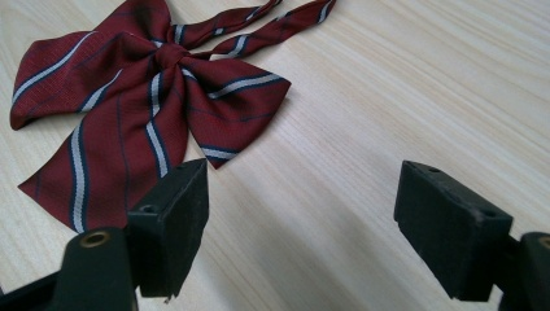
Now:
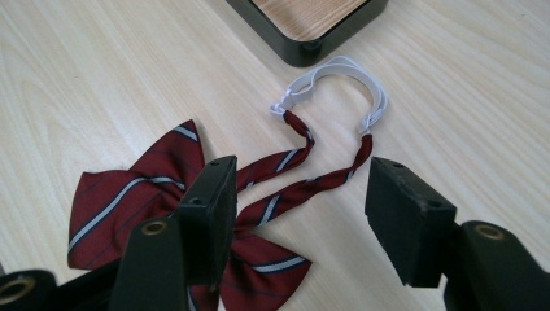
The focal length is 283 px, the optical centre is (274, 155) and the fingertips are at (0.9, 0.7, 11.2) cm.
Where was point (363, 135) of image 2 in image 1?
out of view
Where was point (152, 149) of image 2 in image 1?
[115, 12]
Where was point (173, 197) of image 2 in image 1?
[134, 38]
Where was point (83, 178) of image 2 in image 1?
[35, 45]
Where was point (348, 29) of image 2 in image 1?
out of view
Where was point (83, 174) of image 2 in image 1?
[34, 42]
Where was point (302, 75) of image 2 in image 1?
out of view
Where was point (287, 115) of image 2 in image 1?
out of view
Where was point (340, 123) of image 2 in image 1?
out of view
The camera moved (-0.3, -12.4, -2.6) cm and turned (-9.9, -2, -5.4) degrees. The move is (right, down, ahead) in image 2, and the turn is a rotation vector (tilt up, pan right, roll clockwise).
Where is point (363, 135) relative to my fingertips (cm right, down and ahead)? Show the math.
In image 1: out of view, so can't triangulate
Depth: about 18.7 cm
Right of the camera = (x - centre x) * depth / focal length = (363 - 274) * 18.7 / 283 = 5.9 cm
Down from the camera = (y - centre y) * depth / focal length = (135 - 155) * 18.7 / 283 = -1.3 cm
Offset = (right, down, depth) - fingertips = (5.9, -1.3, 18.7) - (0.9, 0.7, 11.2) = (5.0, -2.0, 7.5) cm
Would closing now pinch that exact spot? no
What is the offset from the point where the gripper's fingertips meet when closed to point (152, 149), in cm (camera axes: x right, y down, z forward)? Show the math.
In image 1: (115, 12)
Lens distortion: small
Corrected for the turn = (115, 12) rotated by (9.9, 2, 5.4) degrees = (128, -68)
Shift in y = -68 - 149 = -217 px
Pixels from centre = -68 - 155 = -223 px
Depth = (focal length * move down - pixels from centre * move ahead) / shift = (283 * (-12.4) - (-223) * (-2.6)) / (-217) = (-3509.2 - 579.8) / (-217) = -4089 / (-217) = 18.8 cm
Right of the camera = (x - centre x) * depth / focal length = (152 - 274) * 18.8 / 283 = -8.1 cm
Down from the camera = (y - centre y) * depth / focal length = (149 - 155) * 18.8 / 283 = -0.4 cm
Offset = (right, down, depth) - fingertips = (-8.1, -0.4, 18.8) - (0.9, 0.7, 11.2) = (-9.0, -1.1, 7.6) cm
Would closing now pinch that exact spot? no
